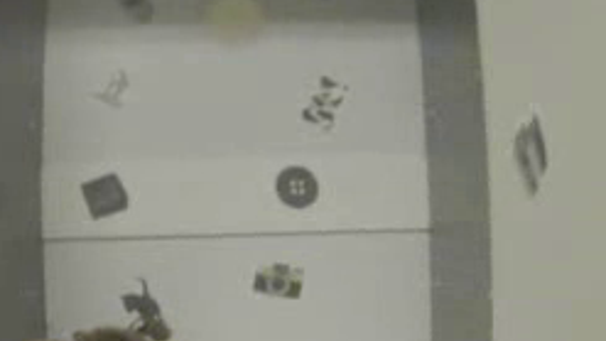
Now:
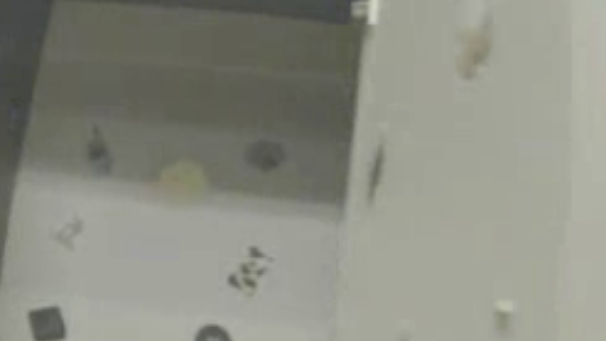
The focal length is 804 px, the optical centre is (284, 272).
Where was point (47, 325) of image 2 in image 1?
[105, 196]
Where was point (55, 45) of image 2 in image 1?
out of view
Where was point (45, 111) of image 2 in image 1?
out of view
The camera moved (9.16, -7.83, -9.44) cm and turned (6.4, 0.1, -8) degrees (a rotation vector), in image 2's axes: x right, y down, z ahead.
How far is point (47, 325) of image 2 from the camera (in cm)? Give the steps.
Same point in image 1: (105, 196)
Lens distortion: too large to triangulate
Estimated depth ≈ 79.7 cm
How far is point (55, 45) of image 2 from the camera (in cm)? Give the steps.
Same point in image 1: out of view, so can't triangulate
Estimated depth ≈ 84.7 cm
